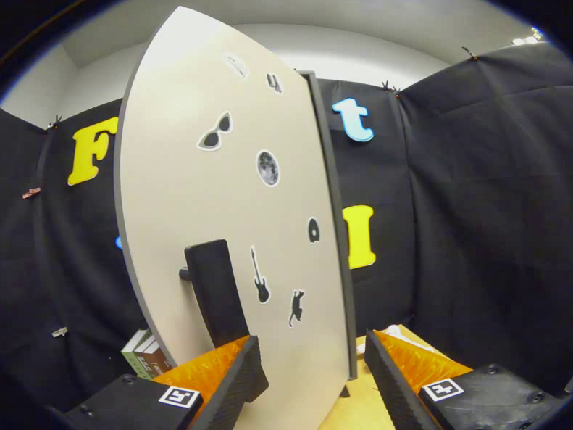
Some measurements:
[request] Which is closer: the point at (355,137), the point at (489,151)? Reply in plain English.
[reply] The point at (489,151) is closer.
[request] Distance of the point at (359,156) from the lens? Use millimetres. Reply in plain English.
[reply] That's 1030 millimeters.
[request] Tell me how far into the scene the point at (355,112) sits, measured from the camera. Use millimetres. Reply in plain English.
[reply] Somewhere near 998 millimeters.
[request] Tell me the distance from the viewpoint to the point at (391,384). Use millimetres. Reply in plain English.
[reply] Estimated at 71 millimeters.
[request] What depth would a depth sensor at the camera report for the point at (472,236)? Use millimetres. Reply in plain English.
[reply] 761 millimeters.
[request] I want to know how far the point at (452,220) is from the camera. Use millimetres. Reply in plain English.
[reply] 870 millimeters, roughly.
